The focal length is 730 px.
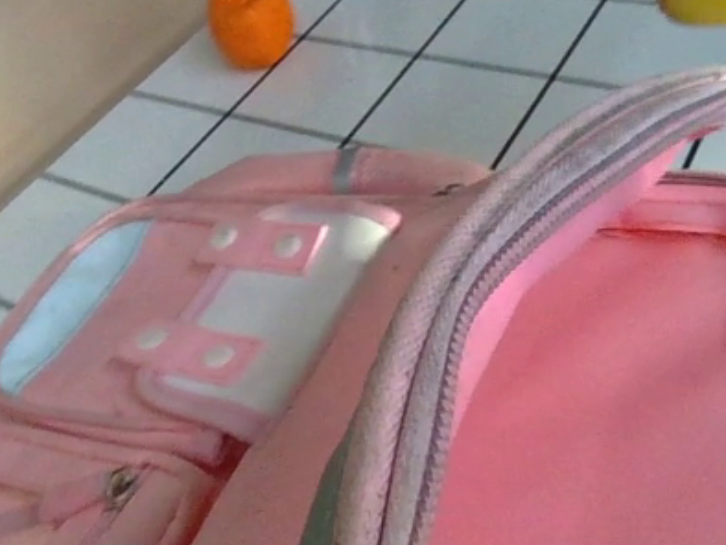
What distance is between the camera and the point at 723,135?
42.8 centimetres

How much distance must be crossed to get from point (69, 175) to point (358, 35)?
237mm

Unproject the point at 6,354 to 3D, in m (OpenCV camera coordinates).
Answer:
(-0.155, 0.036, 0.310)

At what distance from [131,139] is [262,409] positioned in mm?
341

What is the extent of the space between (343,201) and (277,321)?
7.4 cm

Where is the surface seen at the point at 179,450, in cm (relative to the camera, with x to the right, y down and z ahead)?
(-6.4, 6.2, 24.8)

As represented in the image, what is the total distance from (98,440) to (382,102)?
12.63 inches

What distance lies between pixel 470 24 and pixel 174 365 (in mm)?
383

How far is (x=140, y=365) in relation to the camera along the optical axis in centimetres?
27.7

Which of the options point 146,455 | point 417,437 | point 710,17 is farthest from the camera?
point 146,455

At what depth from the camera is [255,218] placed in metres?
0.33

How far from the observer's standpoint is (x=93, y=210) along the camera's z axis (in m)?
0.48

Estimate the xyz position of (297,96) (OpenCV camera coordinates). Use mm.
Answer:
(-47, -123, 529)

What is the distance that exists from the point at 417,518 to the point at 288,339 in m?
0.20

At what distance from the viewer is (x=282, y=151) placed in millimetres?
488

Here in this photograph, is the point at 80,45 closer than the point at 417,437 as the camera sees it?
No

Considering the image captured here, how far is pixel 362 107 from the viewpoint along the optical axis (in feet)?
1.66

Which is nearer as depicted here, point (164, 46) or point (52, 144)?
point (52, 144)

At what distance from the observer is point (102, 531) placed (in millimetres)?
233

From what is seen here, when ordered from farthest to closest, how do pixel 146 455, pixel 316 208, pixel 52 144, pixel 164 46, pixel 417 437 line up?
pixel 164 46 > pixel 52 144 > pixel 316 208 > pixel 146 455 > pixel 417 437

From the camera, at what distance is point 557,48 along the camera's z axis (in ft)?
1.69

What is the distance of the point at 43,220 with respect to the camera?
1.587 ft

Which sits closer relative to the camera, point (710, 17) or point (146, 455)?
point (710, 17)
